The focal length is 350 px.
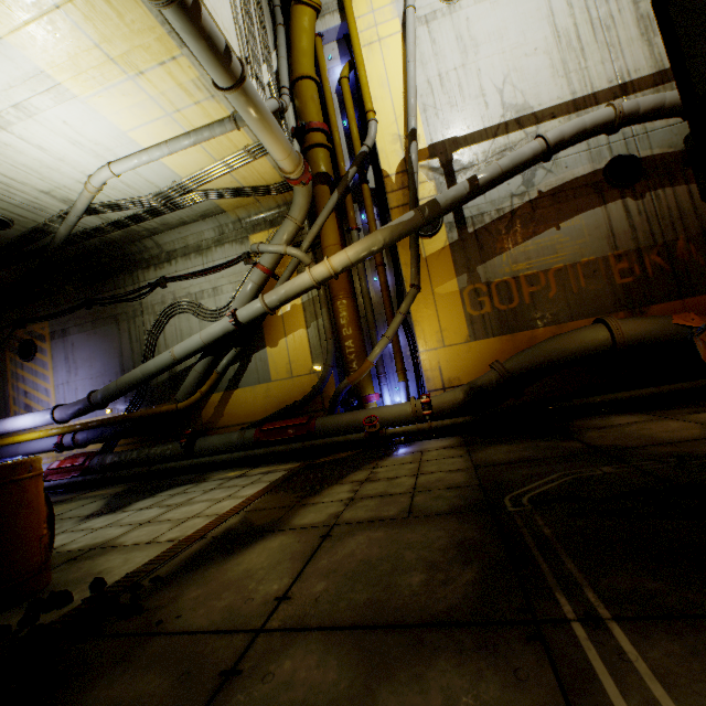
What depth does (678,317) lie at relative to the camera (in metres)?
7.12

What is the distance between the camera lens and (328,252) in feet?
32.3

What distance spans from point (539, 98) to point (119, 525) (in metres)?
12.7

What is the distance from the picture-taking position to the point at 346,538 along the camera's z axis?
3.11m

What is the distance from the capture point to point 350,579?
2.43 meters

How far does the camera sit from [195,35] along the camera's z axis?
5004mm

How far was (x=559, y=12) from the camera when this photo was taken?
9.02m

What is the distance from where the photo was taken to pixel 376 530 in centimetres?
319

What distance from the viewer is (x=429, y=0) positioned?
9859mm

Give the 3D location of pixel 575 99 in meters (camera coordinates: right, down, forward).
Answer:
(5.54, -6.31, 8.80)

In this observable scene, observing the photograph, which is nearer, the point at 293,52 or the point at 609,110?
the point at 609,110

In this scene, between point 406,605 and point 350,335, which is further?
point 350,335

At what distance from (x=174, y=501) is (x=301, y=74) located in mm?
11517

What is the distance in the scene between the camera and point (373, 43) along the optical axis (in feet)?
33.4

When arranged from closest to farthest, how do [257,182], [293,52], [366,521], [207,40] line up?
[366,521]
[207,40]
[257,182]
[293,52]

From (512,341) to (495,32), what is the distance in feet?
27.0

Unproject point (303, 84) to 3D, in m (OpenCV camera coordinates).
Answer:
(-1.44, -7.87, 10.34)

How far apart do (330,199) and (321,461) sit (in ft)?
22.9

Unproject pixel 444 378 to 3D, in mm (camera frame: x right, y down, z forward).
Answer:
(2355, 671, 9133)

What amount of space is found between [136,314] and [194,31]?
8.82 m

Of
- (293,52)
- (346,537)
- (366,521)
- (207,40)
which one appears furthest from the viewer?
(293,52)

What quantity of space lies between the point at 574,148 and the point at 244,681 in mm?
11392

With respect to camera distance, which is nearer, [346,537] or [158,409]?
[346,537]
